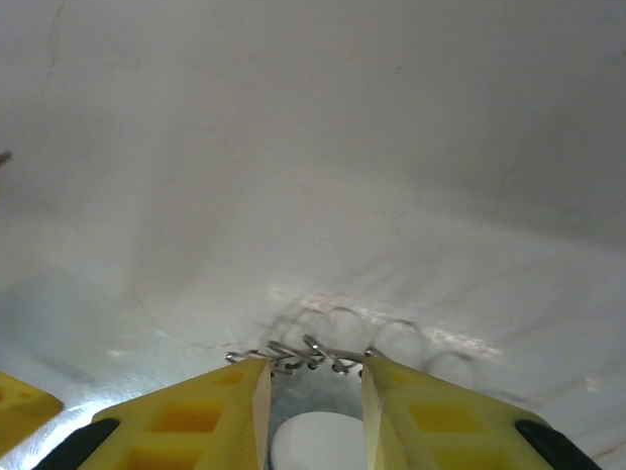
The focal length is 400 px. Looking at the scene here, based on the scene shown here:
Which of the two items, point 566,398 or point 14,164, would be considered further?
point 14,164

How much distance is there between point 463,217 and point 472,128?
0.027 meters

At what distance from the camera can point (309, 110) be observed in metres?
0.136

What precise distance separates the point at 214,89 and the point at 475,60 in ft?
0.299

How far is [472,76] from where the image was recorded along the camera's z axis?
0.112m

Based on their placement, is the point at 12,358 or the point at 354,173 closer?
the point at 354,173

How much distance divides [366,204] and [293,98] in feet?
0.146

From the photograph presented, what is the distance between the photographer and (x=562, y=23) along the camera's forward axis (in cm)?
10.0

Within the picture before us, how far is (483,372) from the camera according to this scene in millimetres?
137

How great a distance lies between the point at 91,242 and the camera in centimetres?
20.7

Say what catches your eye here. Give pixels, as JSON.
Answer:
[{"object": "flat silvery metal keyring", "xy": [294, 353]}]

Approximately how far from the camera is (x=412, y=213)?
13.1cm

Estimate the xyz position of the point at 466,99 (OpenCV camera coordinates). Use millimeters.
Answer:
(45, -39, 115)

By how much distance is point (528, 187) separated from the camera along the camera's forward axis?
11.4 cm

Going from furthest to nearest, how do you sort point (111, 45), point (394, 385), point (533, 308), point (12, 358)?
point (12, 358) → point (111, 45) → point (533, 308) → point (394, 385)

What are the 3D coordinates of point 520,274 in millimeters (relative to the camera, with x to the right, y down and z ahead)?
(64, 12, 122)

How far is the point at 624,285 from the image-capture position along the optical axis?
0.366 ft

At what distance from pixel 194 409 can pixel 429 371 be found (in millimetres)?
100
